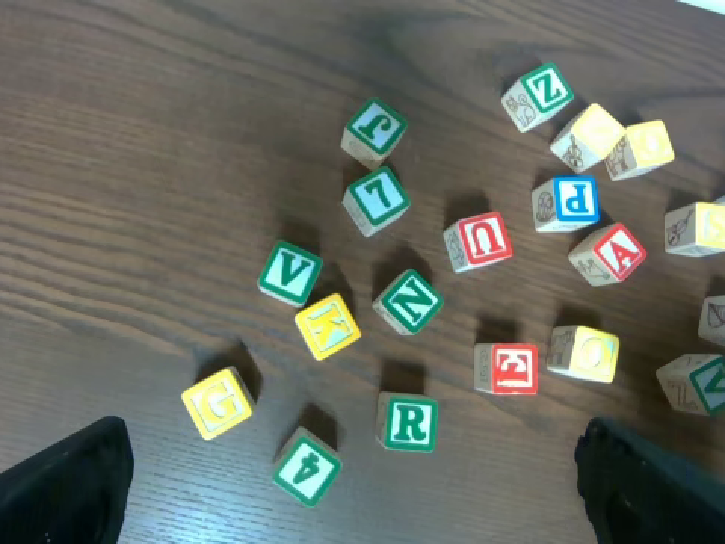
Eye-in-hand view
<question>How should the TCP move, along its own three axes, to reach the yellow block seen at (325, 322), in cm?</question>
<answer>The gripper should go 1.4 cm left, 8.0 cm down and 17.4 cm forward.</answer>
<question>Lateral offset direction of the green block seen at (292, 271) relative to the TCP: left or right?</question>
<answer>I'm going with left.</answer>
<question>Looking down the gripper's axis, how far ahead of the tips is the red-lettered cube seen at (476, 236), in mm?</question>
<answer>About 215 mm, forward only.</answer>
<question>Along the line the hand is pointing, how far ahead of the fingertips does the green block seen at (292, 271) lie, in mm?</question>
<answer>About 189 mm, forward only.</answer>
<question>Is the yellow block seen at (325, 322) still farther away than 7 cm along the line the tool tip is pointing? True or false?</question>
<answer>true</answer>
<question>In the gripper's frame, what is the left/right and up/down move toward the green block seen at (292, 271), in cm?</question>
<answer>The alignment correction needed for the green block seen at (292, 271) in the end effector's frame is 3.4 cm left and 5.4 cm down.</answer>
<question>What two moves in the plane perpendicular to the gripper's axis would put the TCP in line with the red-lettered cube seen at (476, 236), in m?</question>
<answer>It's 0.079 m right and 0.043 m down.</answer>
